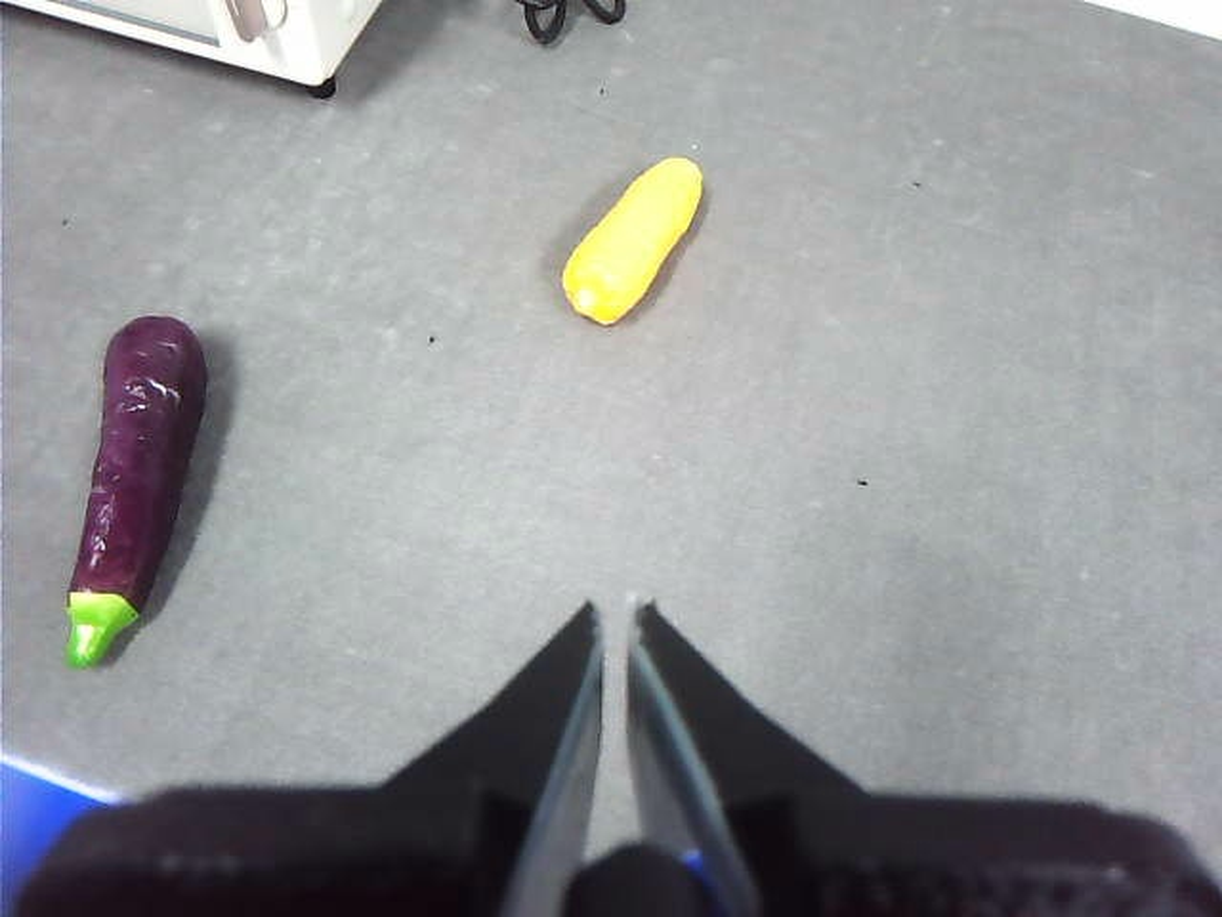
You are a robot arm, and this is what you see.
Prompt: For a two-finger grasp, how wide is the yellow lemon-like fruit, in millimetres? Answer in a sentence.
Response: Width-wise, the yellow lemon-like fruit comes in at 43 millimeters.

